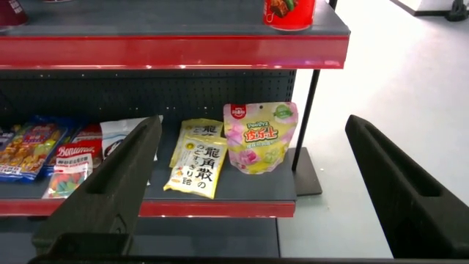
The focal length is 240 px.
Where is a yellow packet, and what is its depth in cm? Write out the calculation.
Position in the image: (199, 158)
Edges: (178, 159), (219, 171)
Apparent size = √((219 − 178)² + (171 − 159)²) = 43 px
Real size ≈ 11.8 cm
Distance = focal length × real size ÷ apparent size = 240 × 11.8 ÷ 43 = 65.9 cm
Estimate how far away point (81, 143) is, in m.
0.69
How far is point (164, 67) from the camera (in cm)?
31.4
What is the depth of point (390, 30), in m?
2.26
